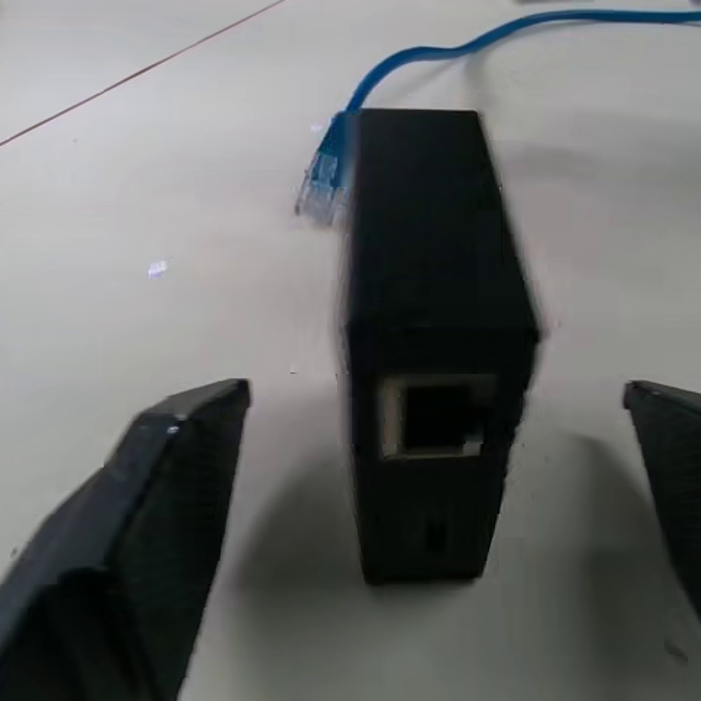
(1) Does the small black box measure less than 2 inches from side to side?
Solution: yes
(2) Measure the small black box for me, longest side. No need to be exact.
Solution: approx. 3 inches
